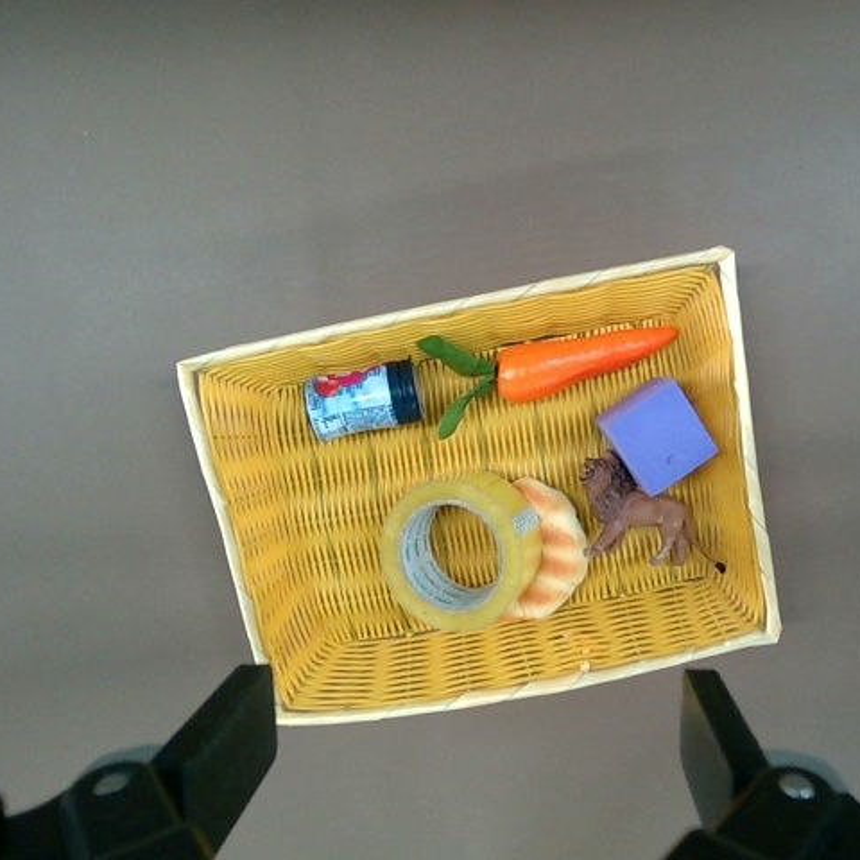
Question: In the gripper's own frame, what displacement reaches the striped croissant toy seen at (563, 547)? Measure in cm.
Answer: Right 3.8 cm / down 6.8 cm / forward 35.6 cm.

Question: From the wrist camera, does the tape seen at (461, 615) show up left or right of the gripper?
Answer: Left.

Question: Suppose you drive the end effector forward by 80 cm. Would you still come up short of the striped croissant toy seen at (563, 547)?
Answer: Nope.

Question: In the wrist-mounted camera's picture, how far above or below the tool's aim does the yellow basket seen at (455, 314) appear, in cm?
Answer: Up 10.4 cm.

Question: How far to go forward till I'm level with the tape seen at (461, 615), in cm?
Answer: 32.4 cm.

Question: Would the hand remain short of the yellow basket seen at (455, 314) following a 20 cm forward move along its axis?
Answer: Yep.

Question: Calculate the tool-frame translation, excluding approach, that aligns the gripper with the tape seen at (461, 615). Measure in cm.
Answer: Left 3.6 cm / down 11.0 cm.

